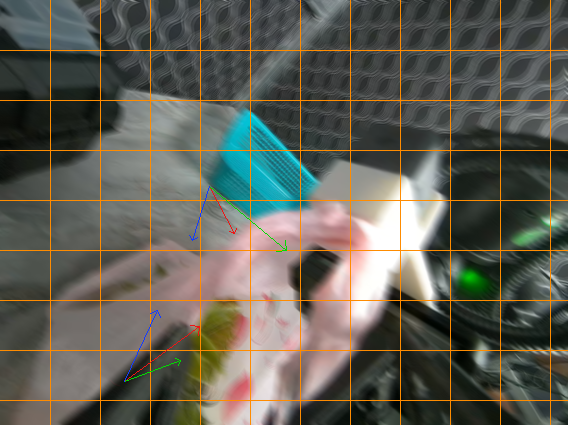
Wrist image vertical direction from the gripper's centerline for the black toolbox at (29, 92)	up
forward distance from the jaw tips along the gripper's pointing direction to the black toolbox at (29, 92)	180 mm
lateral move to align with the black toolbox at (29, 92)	246 mm to the left
